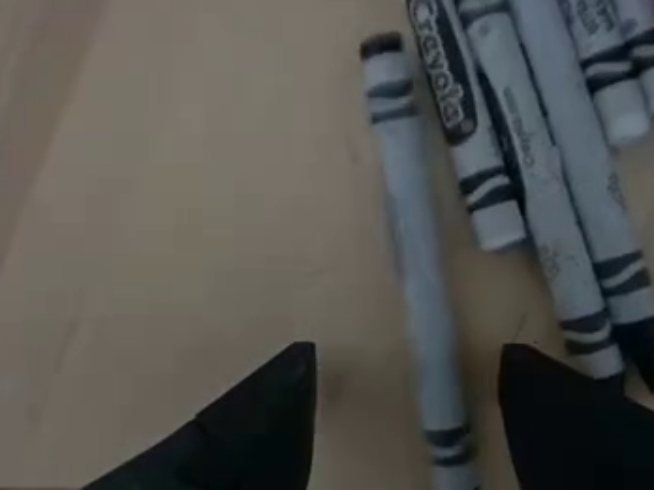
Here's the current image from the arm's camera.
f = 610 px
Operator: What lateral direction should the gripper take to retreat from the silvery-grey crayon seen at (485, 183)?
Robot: Left.
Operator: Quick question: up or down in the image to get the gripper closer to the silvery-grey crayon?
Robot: Up.
